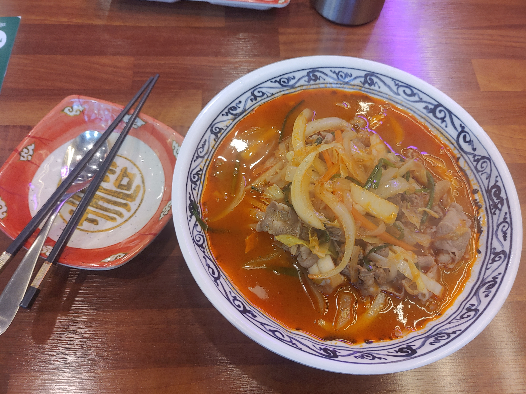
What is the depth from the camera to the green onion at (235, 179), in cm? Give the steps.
Edge pixels: (238, 159), (231, 195)
Actual size across the line of sight ≈ 2.9 cm
Size in pixels = √((238 - 231)² + (195 - 159)²) = 37 px
Focal length ≈ 390 px
Distance from the camera = focal length × actual size / size in pixels = 390 × 2.9 / 37 = 30.6 cm
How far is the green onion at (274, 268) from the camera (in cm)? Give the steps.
Edge pixels: (243, 265), (298, 273)
Actual size across the line of sight ≈ 3.9 cm
Size in pixels = √((298 - 243)² + (273 - 265)²) = 56 px
Distance from the camera = focal length × actual size / size in pixels = 390 × 3.9 / 56 = 27.2 cm
